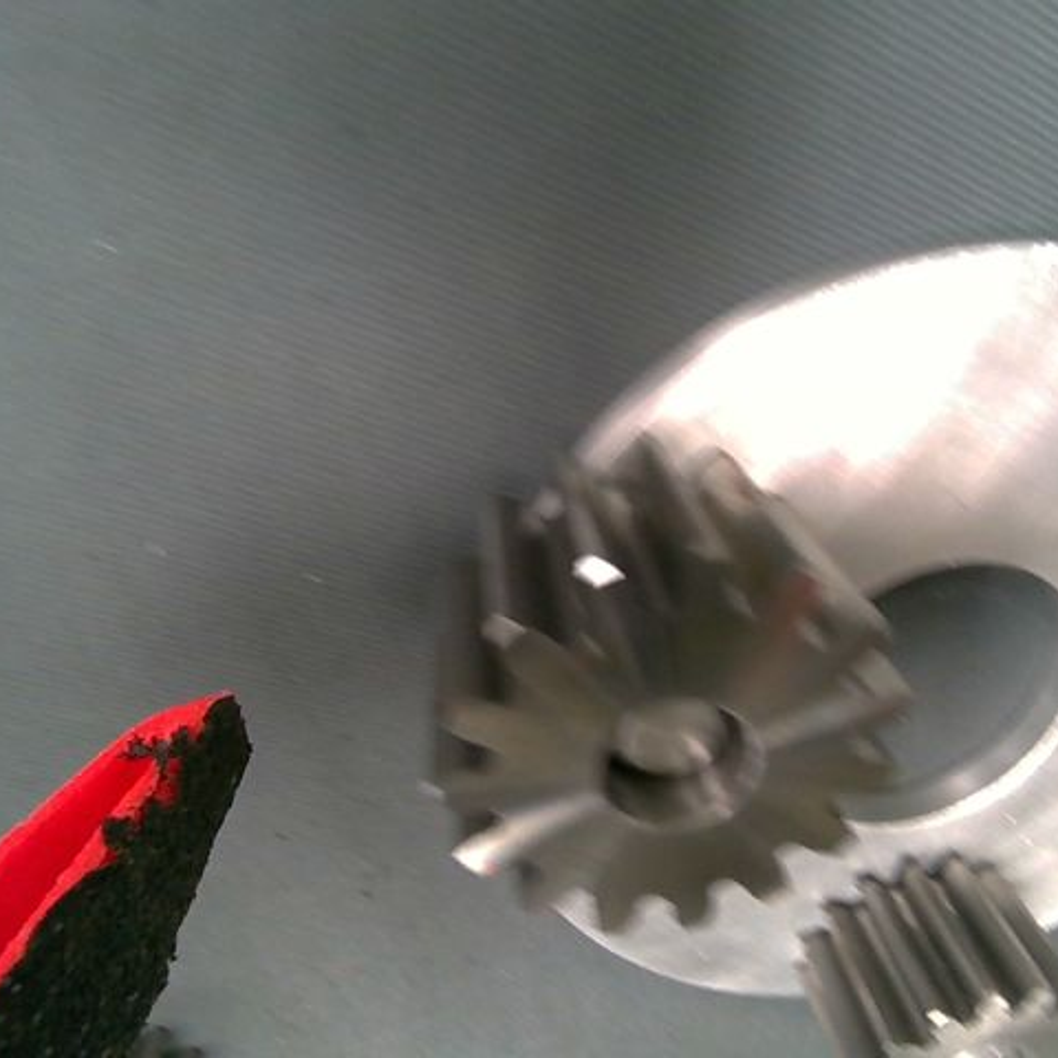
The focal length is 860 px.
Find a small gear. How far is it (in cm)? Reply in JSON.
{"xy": [671, 682], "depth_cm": 8.1}
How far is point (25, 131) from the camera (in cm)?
8.5
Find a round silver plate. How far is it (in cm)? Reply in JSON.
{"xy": [955, 408], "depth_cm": 10.7}
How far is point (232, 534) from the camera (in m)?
0.11
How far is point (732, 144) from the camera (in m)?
0.10
